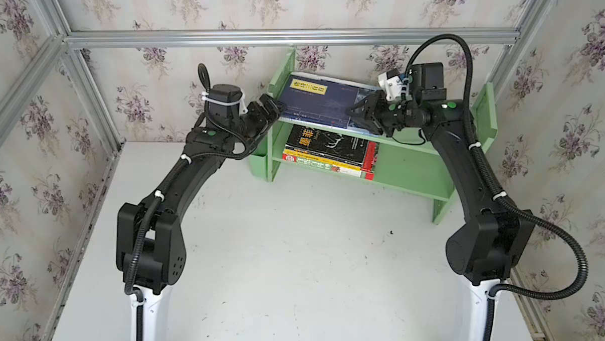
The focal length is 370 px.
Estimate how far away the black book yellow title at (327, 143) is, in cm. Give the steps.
Real size ≈ 21.7 cm
Endpoints: (287, 135), (367, 151)
Apparent size = sqrt((367 - 287)^2 + (151 - 135)^2) = 82 px
Depth = focal length * real size / apparent size = 370 * 21.7 / 82 = 97.9 cm
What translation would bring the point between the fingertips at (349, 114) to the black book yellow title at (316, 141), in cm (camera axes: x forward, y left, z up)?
11.1, 7.0, -5.3
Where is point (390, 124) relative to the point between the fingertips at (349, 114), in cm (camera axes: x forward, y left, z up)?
-9.5, -7.0, -3.7
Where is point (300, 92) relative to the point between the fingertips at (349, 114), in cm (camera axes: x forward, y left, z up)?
5.9, 11.5, 6.8
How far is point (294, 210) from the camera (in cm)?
107.2
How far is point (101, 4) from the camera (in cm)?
96.9
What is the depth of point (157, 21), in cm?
101.1
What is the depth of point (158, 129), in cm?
123.6
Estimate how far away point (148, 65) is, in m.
1.097
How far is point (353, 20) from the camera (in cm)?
99.6
